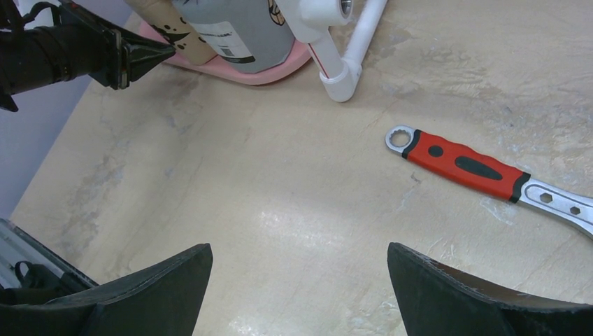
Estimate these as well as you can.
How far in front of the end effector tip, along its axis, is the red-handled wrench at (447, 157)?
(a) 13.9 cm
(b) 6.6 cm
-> (a)
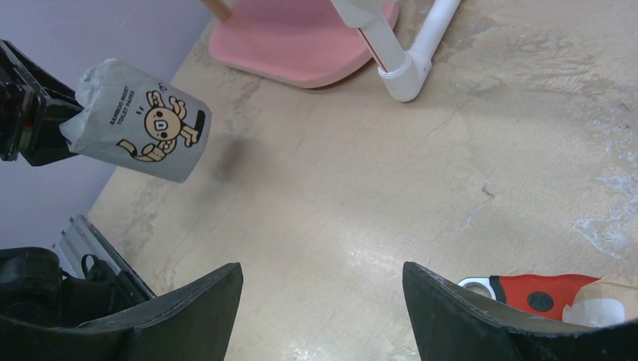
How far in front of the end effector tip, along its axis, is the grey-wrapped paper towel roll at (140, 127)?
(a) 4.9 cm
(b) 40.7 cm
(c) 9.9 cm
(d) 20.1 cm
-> (d)
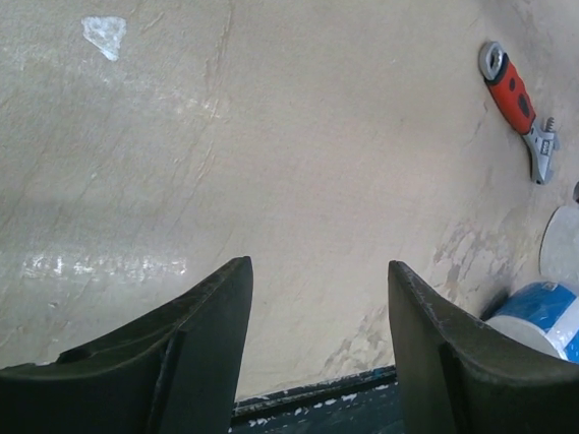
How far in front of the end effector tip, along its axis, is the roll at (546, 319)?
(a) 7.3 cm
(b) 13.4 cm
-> (b)
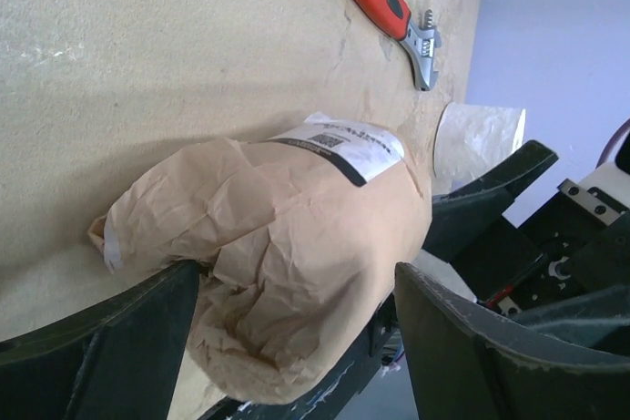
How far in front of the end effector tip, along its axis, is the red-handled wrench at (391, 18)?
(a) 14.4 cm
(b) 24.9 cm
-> (b)
